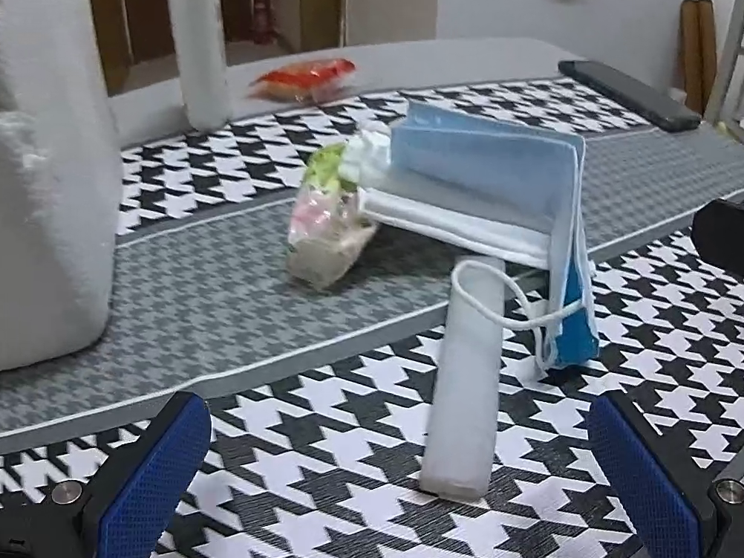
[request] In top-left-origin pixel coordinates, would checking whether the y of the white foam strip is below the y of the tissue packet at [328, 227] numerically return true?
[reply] no
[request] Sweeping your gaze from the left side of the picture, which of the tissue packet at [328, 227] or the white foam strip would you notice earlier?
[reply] the tissue packet
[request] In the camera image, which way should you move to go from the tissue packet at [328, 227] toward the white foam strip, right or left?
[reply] right
